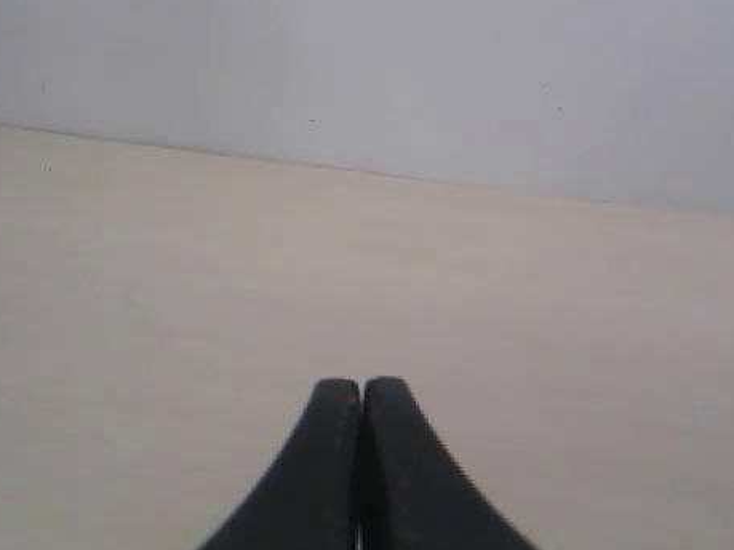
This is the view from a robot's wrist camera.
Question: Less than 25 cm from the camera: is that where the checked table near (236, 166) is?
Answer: Not in this picture.

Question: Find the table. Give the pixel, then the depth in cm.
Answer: (88, 280), 50.8 cm

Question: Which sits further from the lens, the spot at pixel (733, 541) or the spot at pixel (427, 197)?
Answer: The spot at pixel (427, 197).

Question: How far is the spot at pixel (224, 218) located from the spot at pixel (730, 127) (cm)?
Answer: 41.1 cm.

